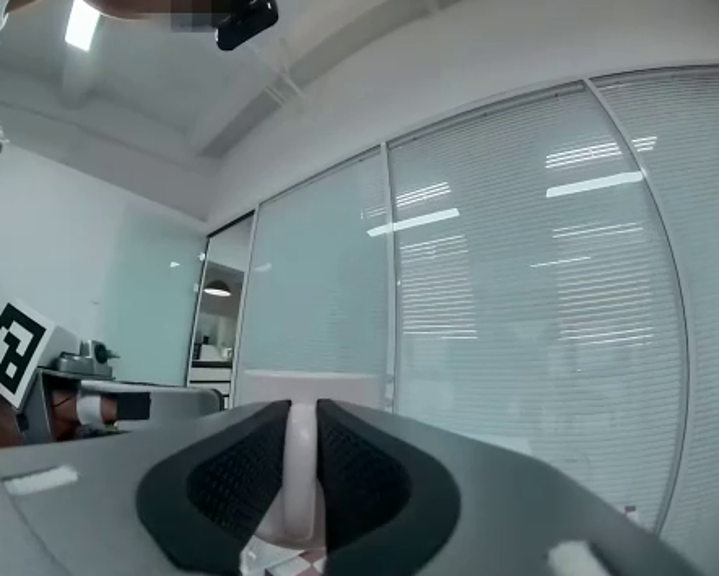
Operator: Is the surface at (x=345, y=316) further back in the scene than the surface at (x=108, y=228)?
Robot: no
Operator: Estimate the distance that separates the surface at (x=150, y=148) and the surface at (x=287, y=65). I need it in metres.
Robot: approx. 1.91 metres
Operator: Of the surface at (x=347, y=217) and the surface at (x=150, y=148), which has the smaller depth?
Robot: the surface at (x=347, y=217)
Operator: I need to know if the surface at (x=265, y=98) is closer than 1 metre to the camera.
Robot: no
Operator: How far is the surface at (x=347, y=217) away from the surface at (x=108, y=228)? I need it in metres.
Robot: approx. 2.38 metres
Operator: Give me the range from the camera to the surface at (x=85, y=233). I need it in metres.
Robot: approx. 1.42 metres
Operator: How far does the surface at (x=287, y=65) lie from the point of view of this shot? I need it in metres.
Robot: approx. 1.64 metres
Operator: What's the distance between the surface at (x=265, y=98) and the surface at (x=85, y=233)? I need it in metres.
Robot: approx. 2.35 metres
